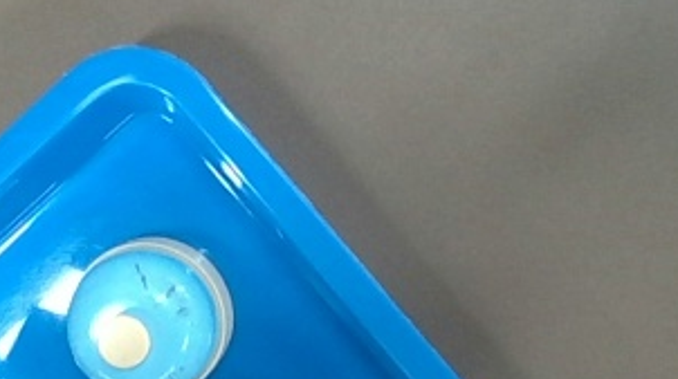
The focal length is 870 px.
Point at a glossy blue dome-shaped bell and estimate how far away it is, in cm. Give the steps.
Pixel: (151, 312)
Endpoints: (68, 319), (232, 319)
Span in the image = 232 - 68 = 164 px
Physical span ≈ 6.3 cm
Distance = focal length * physical span / span in the image = 870 * 6.3 / 164 = 33.4 cm
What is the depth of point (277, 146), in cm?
34.9
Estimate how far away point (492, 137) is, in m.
0.340
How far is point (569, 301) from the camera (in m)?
0.346
